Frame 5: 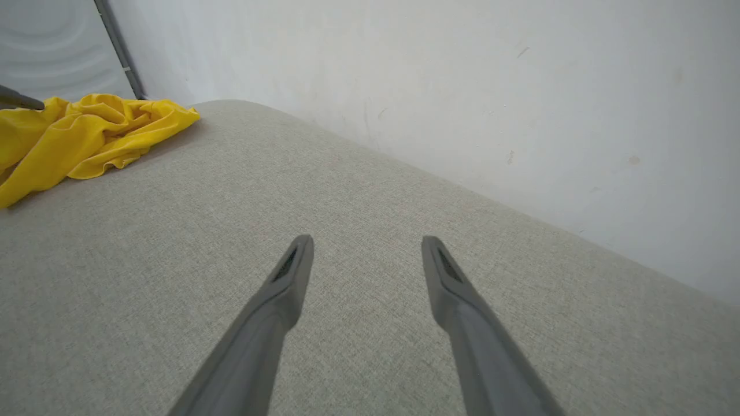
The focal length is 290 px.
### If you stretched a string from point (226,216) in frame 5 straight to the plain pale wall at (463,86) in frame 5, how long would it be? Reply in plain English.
33.8 centimetres or so.

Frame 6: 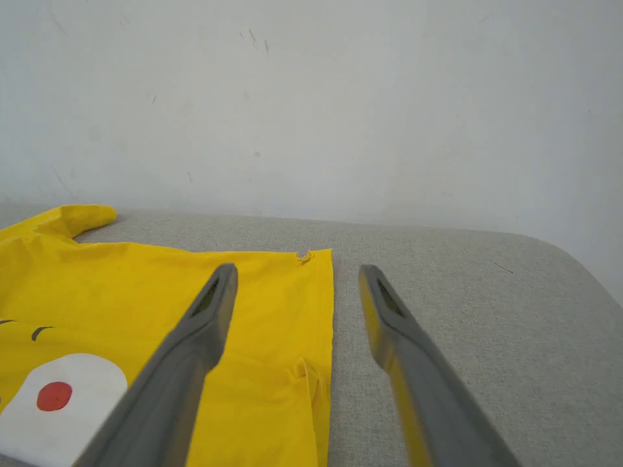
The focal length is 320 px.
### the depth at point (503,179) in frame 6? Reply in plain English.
Somewhere near 50.0 centimetres.

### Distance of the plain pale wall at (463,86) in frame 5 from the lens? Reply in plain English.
It's roughly 38.8 centimetres from the lens.

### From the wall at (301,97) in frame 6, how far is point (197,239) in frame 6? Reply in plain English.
It's about 24.8 centimetres.

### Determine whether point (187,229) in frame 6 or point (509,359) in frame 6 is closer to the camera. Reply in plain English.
That's point (509,359) in frame 6.

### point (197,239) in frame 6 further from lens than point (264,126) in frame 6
no

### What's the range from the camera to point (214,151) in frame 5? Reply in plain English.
34.0 centimetres or so.

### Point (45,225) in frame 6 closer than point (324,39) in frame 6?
yes

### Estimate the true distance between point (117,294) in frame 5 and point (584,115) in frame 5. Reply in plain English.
approx 45.5 centimetres

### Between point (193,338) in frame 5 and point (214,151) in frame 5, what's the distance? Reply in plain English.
I'd say 24.4 centimetres.

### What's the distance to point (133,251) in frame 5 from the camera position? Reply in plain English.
I'd say 20.8 centimetres.

